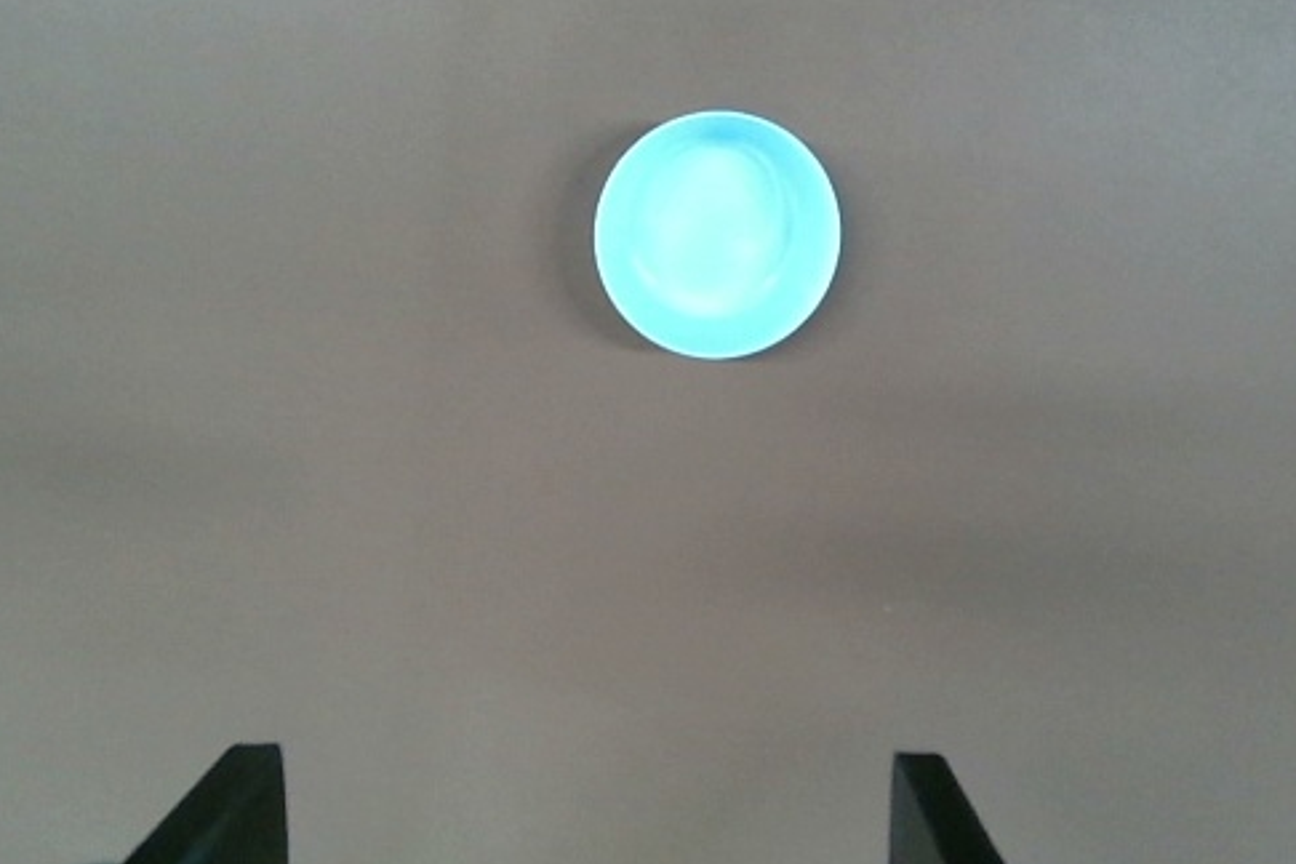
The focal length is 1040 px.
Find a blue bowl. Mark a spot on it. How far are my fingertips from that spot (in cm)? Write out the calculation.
Where the fingertips would meet: at (597, 774), depth ≈ 16.4 cm
Blue bowl: at (721, 222), depth ≈ 53.5 cm
Forward = object depth - fingertip depth = 53.5 - 16.4 = 37.1 cm
Right of the fingertips ≈ 4.0 cm
Down from the fingertips ≈ -15.1 cm
Straight-line distance = √(forward² + right² + down²) = √(37.1² + 4.0² + (-15.1)²) = 40.3 cm
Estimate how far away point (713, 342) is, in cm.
52.6
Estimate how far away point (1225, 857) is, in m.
0.656
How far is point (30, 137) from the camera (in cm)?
51.5
